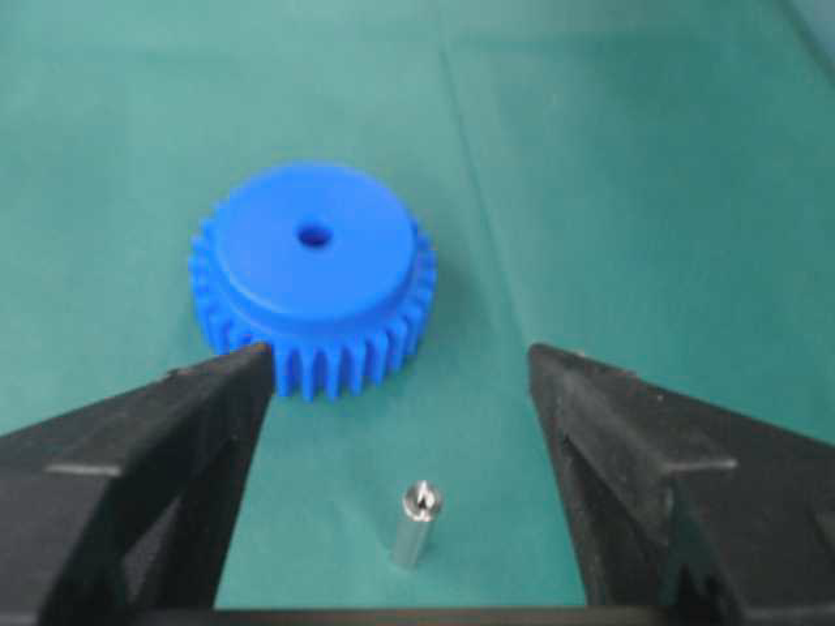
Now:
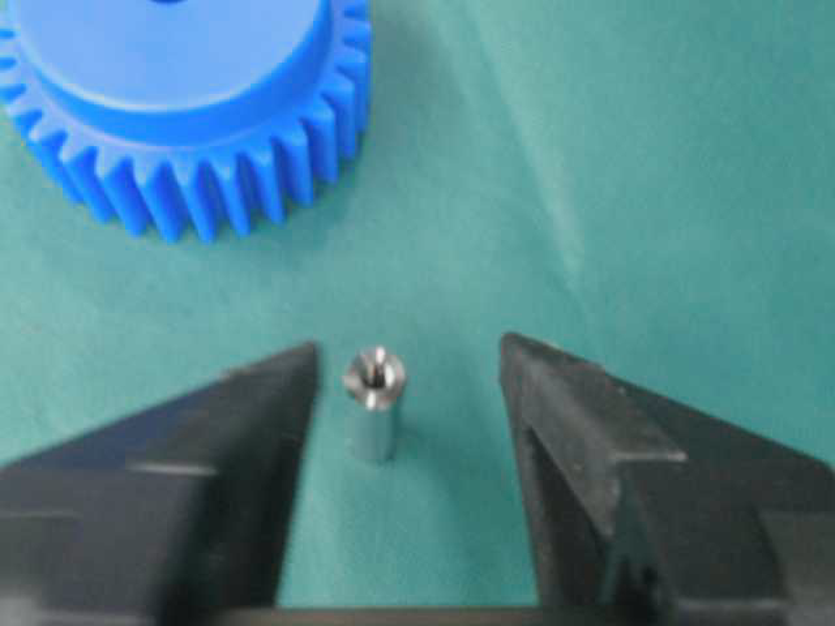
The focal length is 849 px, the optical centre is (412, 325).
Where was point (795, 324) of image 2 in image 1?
hidden
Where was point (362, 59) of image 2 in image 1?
[429, 295]
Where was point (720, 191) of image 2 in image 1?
hidden
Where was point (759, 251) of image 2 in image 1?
hidden
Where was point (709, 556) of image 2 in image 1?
on the gripper
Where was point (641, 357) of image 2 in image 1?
hidden
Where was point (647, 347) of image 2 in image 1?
hidden
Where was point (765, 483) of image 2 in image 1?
on the gripper
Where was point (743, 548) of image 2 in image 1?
on the gripper
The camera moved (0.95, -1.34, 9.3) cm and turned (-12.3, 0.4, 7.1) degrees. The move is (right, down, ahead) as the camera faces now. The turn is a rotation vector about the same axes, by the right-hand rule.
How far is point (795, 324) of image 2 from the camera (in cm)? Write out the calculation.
Match in image 1: hidden, so can't triangulate
Depth ~ 18.9 cm
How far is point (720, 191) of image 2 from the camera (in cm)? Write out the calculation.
Match in image 1: hidden, so can't triangulate
Depth ~ 20.5 cm
